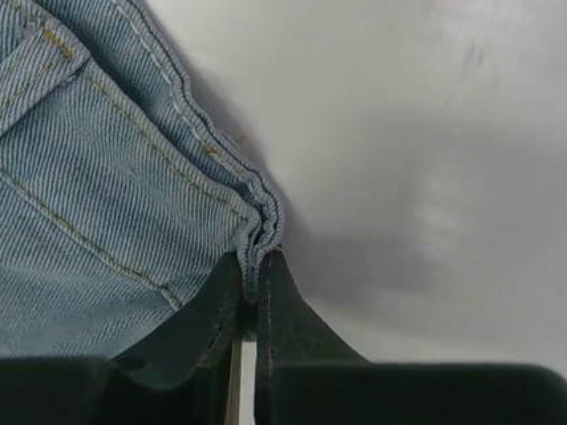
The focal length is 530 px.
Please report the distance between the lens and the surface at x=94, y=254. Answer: Close to 0.139 m.
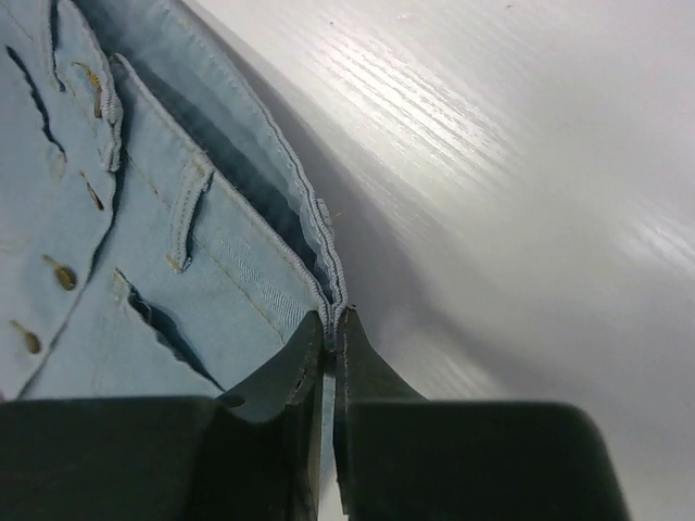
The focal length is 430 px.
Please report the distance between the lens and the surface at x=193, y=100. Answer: Close to 0.201 m.
